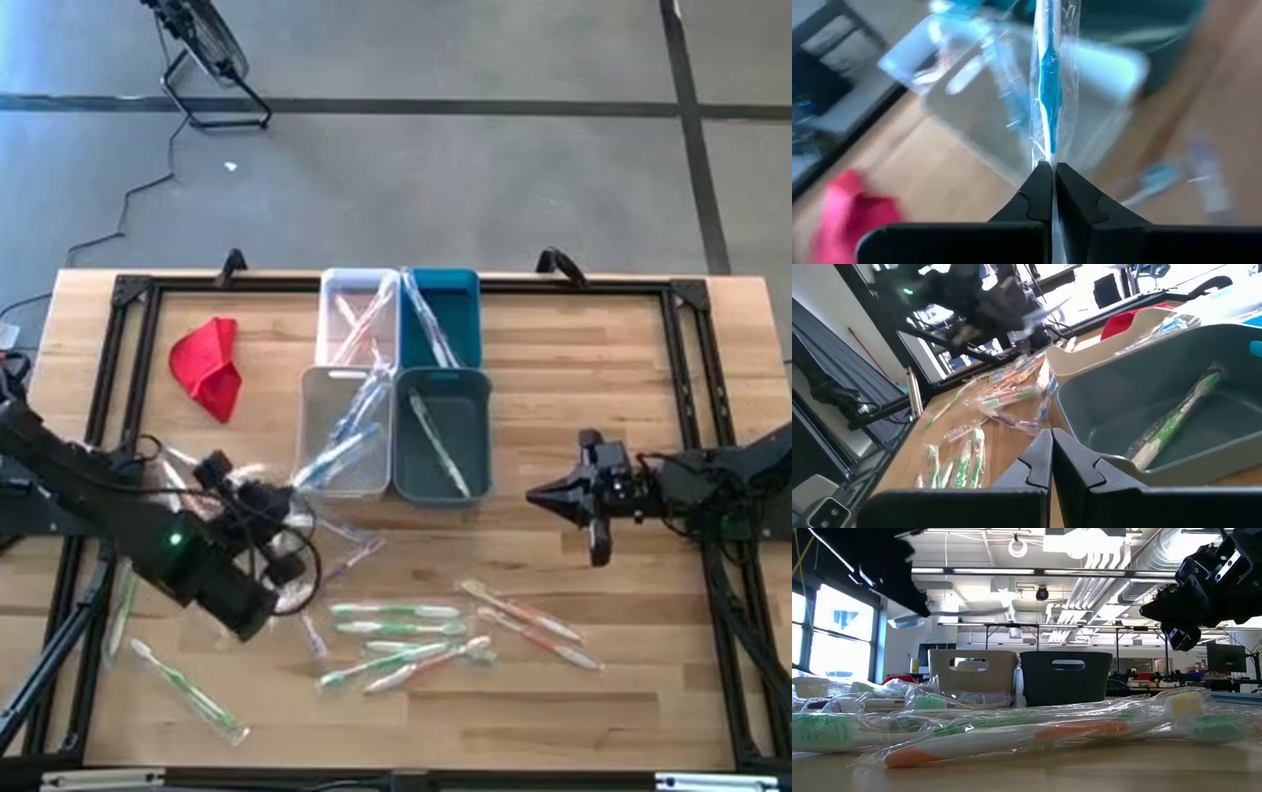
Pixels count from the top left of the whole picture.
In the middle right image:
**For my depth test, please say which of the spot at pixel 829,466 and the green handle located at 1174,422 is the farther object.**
spot at pixel 829,466

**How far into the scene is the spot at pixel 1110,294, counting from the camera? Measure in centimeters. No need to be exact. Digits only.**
311

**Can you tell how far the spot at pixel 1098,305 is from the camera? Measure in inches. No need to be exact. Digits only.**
127

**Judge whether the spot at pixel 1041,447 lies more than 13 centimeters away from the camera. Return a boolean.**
False

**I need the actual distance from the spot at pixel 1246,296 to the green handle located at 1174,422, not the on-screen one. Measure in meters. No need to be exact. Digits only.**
0.31

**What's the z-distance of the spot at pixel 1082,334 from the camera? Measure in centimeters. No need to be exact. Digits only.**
67

